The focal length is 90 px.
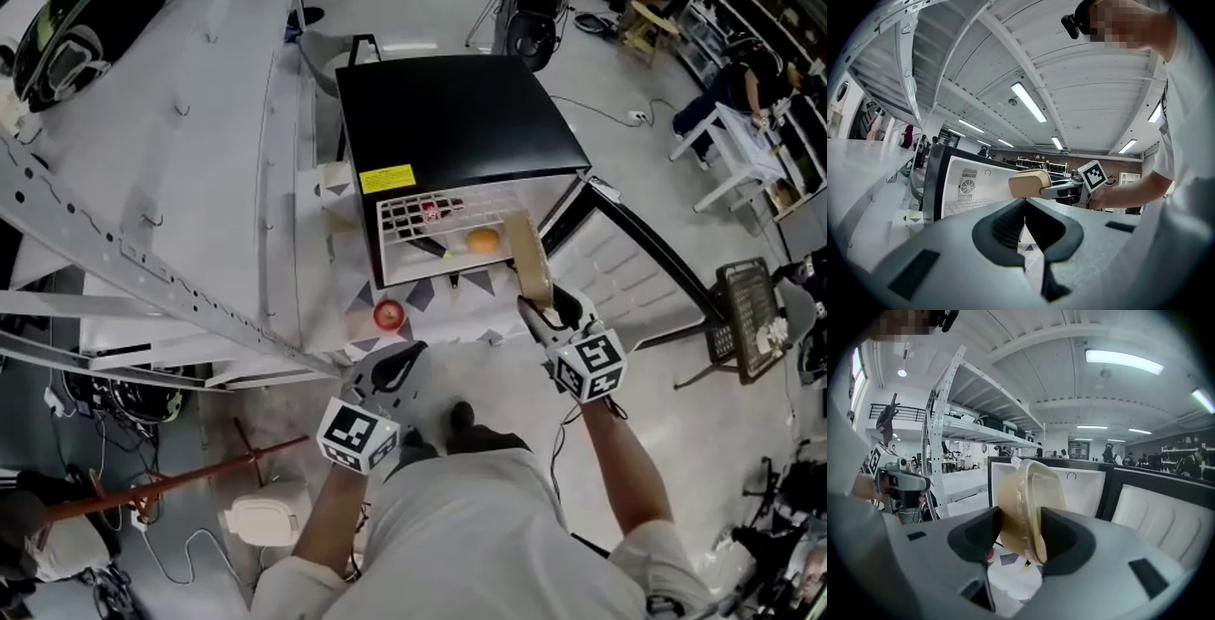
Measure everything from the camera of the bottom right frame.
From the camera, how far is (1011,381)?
1507mm

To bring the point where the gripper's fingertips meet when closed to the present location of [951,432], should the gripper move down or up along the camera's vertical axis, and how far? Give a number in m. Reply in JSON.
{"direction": "up", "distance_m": 0.299}

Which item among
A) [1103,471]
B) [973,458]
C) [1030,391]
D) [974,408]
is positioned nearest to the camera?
[1103,471]

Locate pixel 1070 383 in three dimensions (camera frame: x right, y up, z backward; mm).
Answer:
(1086, 1766, -1483)

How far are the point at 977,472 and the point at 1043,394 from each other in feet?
8.218

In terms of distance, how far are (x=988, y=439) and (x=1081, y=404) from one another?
2.616 m

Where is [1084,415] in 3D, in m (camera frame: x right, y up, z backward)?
(2.381, 1.790, -2.777)

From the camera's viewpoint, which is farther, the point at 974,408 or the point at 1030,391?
the point at 1030,391

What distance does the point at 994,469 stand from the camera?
362 millimetres

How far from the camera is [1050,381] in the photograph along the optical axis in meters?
1.553

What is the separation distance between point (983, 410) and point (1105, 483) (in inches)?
56.55

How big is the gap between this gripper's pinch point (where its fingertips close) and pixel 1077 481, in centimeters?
40.3

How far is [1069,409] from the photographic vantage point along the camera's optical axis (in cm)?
266.0

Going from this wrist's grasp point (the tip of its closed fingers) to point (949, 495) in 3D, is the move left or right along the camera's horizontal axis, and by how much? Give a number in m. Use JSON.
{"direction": "left", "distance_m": 0.392}

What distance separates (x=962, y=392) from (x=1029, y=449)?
174.8 centimetres

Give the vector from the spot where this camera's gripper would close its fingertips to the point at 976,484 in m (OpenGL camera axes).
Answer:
(-0.323, -0.099, -0.523)

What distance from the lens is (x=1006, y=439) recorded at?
913 millimetres

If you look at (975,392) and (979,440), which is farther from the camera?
(979,440)

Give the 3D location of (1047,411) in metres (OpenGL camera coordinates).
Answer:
(0.974, 1.893, -2.984)

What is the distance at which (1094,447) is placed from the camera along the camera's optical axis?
4023mm

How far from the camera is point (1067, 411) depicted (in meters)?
2.806

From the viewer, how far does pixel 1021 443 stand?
4.162 ft

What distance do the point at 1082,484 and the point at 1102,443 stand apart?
17.690 ft

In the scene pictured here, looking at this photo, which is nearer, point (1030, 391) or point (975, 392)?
point (975, 392)

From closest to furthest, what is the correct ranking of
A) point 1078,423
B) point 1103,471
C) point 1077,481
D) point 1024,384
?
1. point 1103,471
2. point 1077,481
3. point 1024,384
4. point 1078,423

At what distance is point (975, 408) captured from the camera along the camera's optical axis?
101.0cm

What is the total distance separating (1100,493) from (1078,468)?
0.311ft
